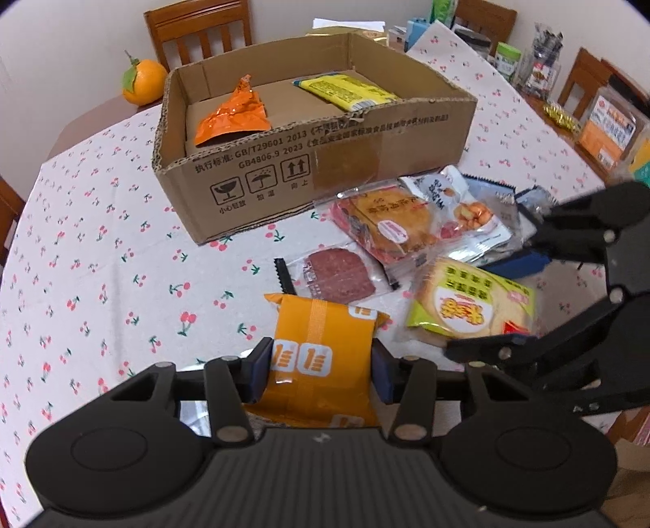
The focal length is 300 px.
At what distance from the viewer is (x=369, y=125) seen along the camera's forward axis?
0.623 feet

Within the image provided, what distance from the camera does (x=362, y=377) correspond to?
0.446 ft

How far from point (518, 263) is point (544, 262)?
0.02 meters

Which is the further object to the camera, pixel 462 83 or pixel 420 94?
pixel 462 83

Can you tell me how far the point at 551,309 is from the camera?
0.19 meters

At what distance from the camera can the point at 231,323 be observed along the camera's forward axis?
19.0cm

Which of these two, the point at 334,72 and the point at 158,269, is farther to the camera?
the point at 334,72

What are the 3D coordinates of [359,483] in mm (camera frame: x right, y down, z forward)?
(7, 37, 44)

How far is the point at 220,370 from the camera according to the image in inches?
3.50

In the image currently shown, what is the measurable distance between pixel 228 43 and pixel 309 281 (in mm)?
1166

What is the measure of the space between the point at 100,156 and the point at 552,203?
0.54 meters

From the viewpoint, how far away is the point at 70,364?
17.0 centimetres

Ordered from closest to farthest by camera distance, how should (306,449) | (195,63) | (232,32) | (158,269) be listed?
(306,449) < (158,269) < (195,63) < (232,32)

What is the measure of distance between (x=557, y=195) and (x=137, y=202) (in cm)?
44.5

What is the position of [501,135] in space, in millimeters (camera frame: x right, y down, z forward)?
(230, -176, 308)

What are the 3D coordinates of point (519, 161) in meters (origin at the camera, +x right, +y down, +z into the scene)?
(0.230, -0.129, 0.280)

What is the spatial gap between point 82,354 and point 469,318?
276 mm

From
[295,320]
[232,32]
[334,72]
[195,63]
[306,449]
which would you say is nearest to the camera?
[306,449]

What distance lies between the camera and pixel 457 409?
0.15m

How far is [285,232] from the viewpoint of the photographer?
22.8 cm

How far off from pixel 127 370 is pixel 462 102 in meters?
0.32

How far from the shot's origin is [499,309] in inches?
6.44

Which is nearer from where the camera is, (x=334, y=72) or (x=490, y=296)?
(x=490, y=296)
